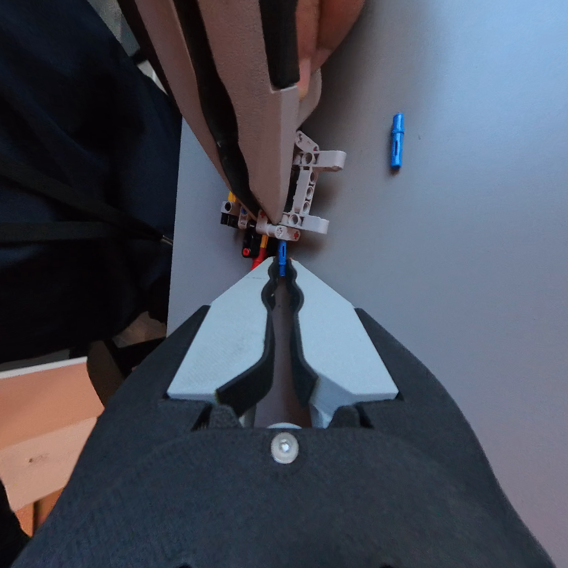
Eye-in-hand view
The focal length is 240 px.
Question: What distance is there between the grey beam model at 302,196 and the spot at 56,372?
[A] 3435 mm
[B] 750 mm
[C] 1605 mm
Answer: C

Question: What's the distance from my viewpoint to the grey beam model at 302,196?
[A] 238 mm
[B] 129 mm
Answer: B

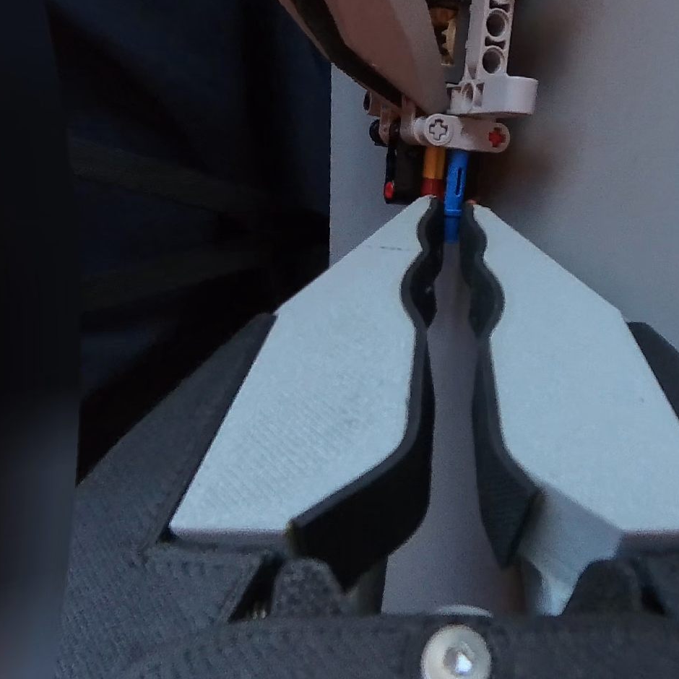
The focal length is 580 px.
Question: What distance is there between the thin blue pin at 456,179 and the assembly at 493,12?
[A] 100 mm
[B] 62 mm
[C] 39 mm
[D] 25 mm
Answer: C

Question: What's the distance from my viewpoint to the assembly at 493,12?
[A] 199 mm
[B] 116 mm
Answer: B

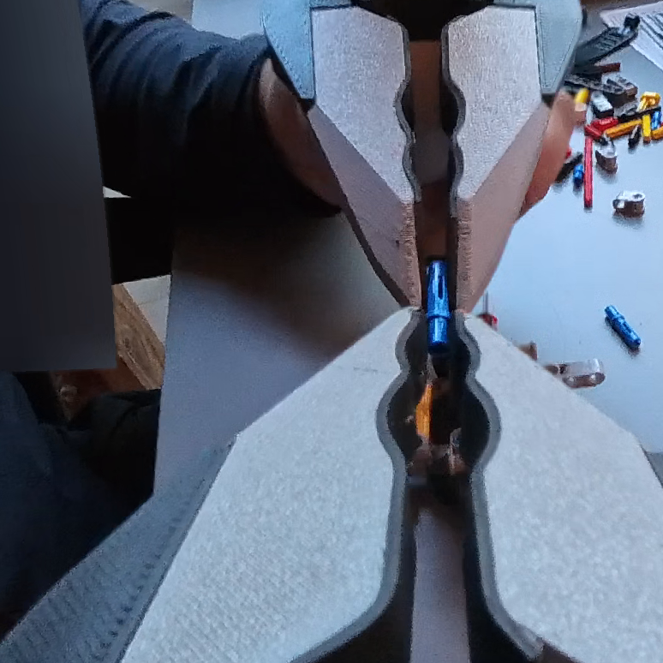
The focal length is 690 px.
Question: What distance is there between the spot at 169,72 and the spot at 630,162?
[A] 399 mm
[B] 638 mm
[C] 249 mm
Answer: C

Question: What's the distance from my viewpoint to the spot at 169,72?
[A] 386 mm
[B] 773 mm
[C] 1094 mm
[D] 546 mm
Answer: A

